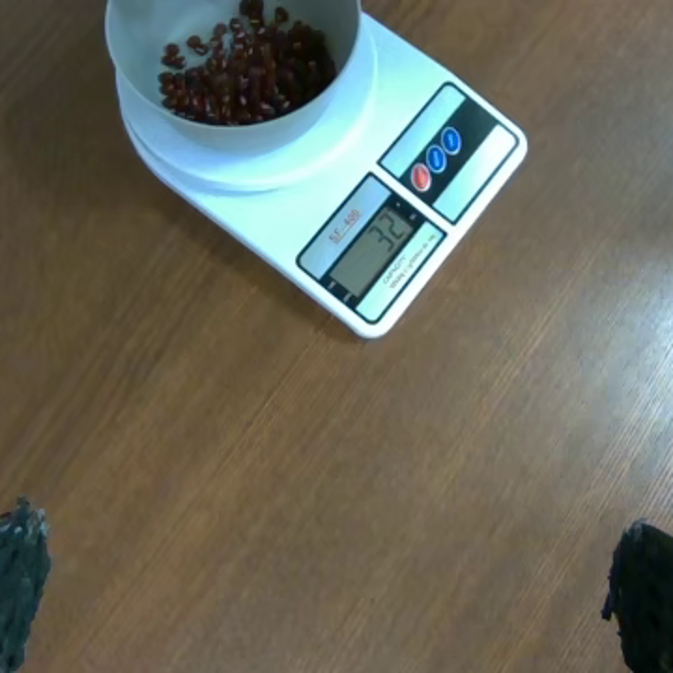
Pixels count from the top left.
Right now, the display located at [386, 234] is 0.256m from the gripper tips.
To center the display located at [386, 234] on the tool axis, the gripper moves 0.025m right and 0.024m down.
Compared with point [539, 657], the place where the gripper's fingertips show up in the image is higher.
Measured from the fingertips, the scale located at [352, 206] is 0.260m away.
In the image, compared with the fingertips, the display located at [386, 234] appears higher.
